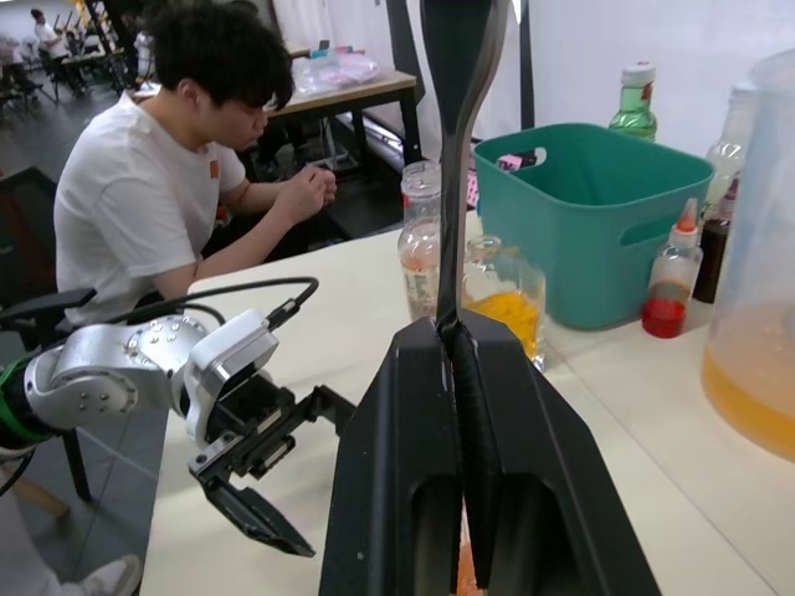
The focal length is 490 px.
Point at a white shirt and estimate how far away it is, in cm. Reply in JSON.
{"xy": [137, 198], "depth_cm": 87.2}
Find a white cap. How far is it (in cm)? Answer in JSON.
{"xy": [636, 75], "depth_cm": 64.3}
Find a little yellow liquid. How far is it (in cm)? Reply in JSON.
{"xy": [512, 309], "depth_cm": 43.7}
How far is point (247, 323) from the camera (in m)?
0.285
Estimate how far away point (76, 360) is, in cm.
32.5
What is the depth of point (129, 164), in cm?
87.0
